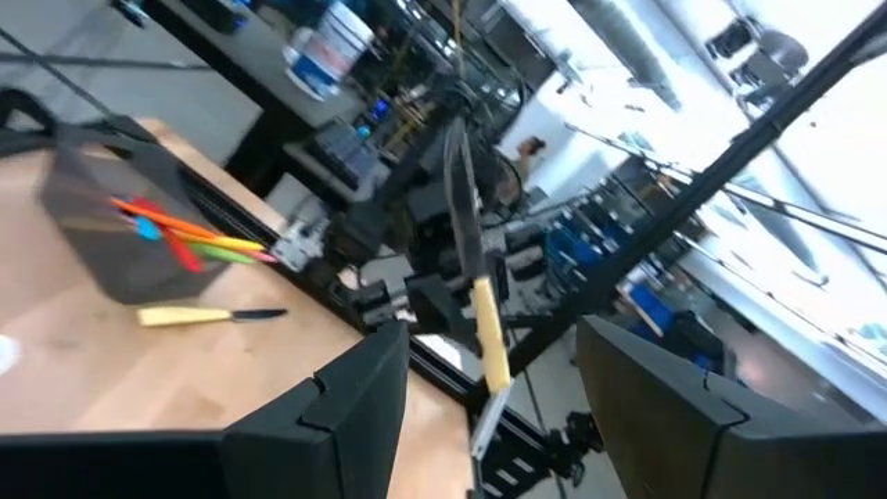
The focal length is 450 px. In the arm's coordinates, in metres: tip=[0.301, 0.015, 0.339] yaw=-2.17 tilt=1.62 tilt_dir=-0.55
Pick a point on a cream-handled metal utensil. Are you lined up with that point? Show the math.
Cream-handled metal utensil: at (484, 326)
Going straight down, the gripper lands: below the image
Offset right in the image ≈ 0.074 m
Offset up in the image ≈ 0.206 m
Image right, in the arm's axes = (cos(yaw), sin(yaw)) = (cos(-2.17), sin(-2.17)) = (-0.564, -0.826)
Image up, in the arm's axes = (-sin(yaw), cos(yaw)) = (0.826, -0.564)
Move = offset right · image right + offset up · image up = 0.074 · (-0.564, -0.826) + 0.206 · (0.826, -0.564) = (0.128, -0.177) m
New position = tip + move = (0.301, 0.015) + (0.128, -0.177) = (0.429, -0.162) m
Length of the move = √(0.128² + (-0.177)²) = 0.218 m
Lined up (within 0.02 m)? 0.218 ≥ 0.02, so no
